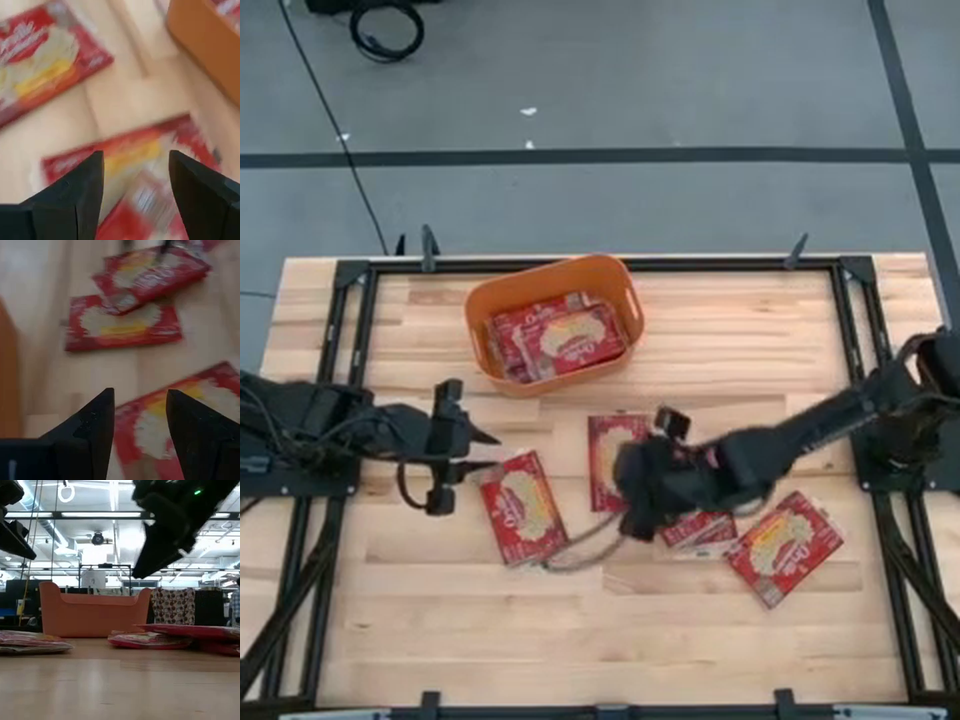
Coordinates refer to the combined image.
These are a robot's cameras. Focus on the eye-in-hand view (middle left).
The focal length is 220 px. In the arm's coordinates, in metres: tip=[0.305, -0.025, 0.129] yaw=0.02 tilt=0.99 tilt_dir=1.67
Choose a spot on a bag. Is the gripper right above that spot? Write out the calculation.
Bag: pixel (230, 404)
Going straight down, the gripper lands at: (150, 455)
Offset right in the picture ≈ 0.084 m
Offset up in the picture ≈ 0.044 m
Picture right, in the arm's axes = (cos(yaw), sin(yaw)) = (cos(0.02), sin(0.02)) = (1.000, 0.020)
Picture up, in the arm's axes = (-sin(yaw), cos(yaw)) = (-0.020, 1.000)
Move = offset right · picture right + offset up · picture up = 0.084 · (1.000, 0.020) + 0.044 · (-0.020, 1.000) = (0.083, 0.046) m
Target = tip + move = (0.305, -0.025) + (0.083, 0.046) = (0.388, 0.021) m
Length of the move = √(0.083² + 0.046²) = 0.095 m
Lined up (within 0.02 m)? 0.095 ≥ 0.02, so no
